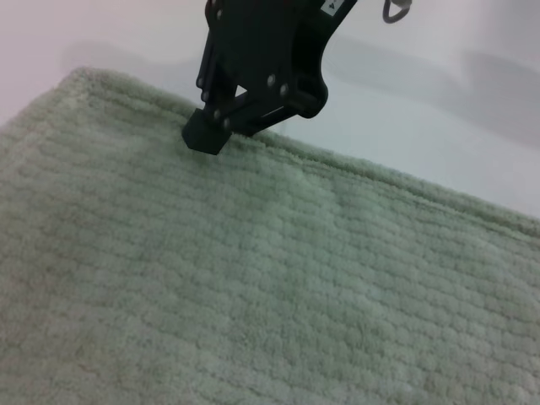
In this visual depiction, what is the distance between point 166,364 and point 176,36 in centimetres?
25.5

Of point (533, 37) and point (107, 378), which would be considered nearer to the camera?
point (107, 378)

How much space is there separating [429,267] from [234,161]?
0.12m

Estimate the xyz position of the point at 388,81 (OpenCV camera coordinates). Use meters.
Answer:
(0.094, -0.094, 0.393)

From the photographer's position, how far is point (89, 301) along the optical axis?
213 millimetres

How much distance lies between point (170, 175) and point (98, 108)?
6.3cm

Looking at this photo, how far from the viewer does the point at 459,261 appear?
10.38 inches

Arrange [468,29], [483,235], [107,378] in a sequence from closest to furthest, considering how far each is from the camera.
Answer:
[107,378]
[483,235]
[468,29]

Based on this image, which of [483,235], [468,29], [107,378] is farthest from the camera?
[468,29]

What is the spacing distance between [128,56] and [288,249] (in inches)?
7.32

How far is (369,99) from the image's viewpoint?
0.37 m

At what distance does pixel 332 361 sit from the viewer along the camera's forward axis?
0.21 m

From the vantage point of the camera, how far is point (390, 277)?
0.25m

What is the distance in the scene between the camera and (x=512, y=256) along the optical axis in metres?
0.28

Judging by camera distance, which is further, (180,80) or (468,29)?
(468,29)

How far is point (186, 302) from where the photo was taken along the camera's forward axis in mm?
221

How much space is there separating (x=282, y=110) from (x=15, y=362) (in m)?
0.15

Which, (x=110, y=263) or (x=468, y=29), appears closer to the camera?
(x=110, y=263)

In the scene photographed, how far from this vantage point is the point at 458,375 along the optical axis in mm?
221

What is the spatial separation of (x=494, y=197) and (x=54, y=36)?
30.3cm

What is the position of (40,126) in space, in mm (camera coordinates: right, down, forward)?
(-117, -41, 273)

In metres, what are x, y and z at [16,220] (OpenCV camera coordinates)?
(-0.111, 0.007, 0.232)

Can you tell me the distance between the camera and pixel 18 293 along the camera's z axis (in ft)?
0.69
